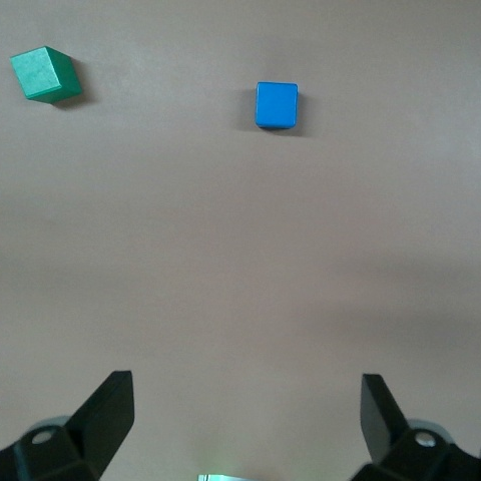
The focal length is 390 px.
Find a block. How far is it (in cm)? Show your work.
Location: (44, 70)
Edges: (20, 83), (72, 66)
Span in pixels = √((72 - 20)² + (83 - 66)²) = 55 px
Physical span ≈ 6.6 cm
Distance from the camera = focal length × physical span / span in pixels = 390 × 6.6 / 55 = 46.8 cm
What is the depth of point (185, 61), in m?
0.501
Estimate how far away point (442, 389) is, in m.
0.607
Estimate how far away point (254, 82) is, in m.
0.506
